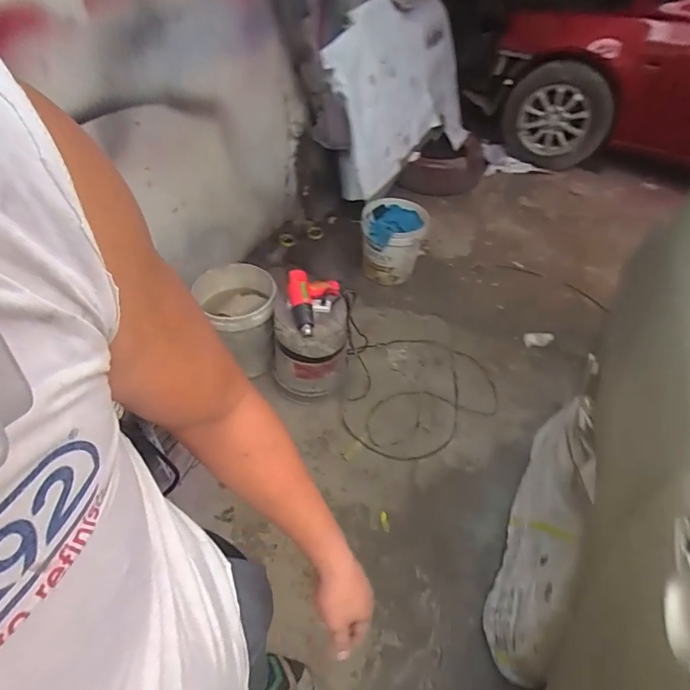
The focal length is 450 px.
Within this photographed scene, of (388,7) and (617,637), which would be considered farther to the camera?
(388,7)

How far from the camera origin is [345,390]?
1.802 meters

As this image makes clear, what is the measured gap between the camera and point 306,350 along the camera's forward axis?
60.87 inches

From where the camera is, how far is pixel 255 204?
1.910 meters

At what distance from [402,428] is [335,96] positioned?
1506 mm

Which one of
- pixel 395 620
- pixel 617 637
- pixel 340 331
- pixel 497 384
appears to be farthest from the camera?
pixel 497 384

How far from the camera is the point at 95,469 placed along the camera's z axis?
20.4 centimetres

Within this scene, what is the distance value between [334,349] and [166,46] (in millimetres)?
1111

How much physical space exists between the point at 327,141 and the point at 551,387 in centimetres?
154.0

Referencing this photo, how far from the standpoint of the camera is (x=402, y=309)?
2173mm

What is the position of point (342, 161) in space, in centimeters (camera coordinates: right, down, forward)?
(-1.0, -93.7, 231.4)

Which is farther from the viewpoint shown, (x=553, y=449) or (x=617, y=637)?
(x=553, y=449)

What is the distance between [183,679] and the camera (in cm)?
28.7

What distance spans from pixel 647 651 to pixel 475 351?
118.1 cm

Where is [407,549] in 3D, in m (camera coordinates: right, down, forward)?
(0.196, 0.646, 1.434)

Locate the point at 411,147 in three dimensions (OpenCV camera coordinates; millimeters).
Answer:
(389, -1151, 2646)

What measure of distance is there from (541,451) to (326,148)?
1.703 meters

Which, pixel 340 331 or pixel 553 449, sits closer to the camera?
pixel 553 449

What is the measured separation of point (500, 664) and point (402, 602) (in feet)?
0.941

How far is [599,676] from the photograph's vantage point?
3.569 ft

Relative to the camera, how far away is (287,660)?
1.196 meters

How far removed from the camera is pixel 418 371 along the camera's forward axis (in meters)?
1.890

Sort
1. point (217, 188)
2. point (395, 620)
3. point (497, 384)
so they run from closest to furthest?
point (395, 620) → point (217, 188) → point (497, 384)
